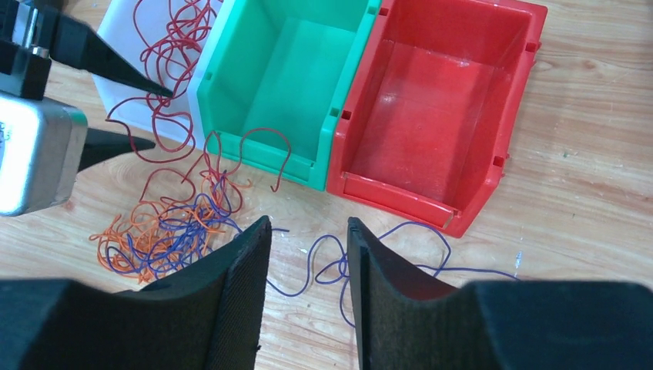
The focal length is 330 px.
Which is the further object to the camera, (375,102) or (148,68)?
(148,68)

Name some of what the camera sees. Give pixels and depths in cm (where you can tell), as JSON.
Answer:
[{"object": "red bin", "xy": [431, 108], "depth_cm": 31.7}, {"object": "green bin", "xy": [286, 77], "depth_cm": 34.5}, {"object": "loose purple wire", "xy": [410, 223]}]

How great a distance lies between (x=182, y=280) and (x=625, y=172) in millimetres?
362

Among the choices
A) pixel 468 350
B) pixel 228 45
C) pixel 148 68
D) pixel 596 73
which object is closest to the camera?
pixel 468 350

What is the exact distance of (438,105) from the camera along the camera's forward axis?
31.7cm

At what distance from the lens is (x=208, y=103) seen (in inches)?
10.82

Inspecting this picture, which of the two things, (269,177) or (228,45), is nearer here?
(228,45)

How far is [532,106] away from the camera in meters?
0.305

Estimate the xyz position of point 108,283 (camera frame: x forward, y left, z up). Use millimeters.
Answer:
(345, 227, -105)

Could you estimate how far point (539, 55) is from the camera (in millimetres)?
311

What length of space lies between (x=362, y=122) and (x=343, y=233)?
105mm

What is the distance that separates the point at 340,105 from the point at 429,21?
11.7 cm

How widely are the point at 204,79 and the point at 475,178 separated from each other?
232 millimetres

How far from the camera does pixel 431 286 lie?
7.3cm

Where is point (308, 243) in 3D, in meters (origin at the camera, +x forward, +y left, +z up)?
(0.318, 0.014, -0.058)

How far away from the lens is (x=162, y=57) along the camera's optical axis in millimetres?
365

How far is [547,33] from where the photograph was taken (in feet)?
1.026

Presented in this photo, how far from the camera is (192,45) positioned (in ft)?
1.178
